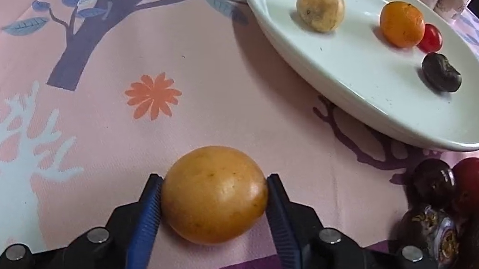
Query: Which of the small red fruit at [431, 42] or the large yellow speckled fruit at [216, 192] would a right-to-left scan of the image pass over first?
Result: the small red fruit
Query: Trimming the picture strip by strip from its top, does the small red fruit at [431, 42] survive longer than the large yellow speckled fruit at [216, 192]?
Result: no
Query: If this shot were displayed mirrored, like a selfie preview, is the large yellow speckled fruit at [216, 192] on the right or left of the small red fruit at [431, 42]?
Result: right
